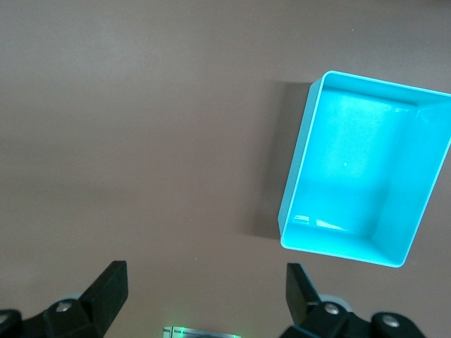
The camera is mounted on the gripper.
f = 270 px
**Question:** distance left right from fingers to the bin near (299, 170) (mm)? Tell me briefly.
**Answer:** My estimate is 141 mm right.

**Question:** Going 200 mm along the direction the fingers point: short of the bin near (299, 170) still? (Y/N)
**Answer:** Y

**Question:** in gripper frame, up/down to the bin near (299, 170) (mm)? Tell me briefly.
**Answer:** I'd say 23 mm up.

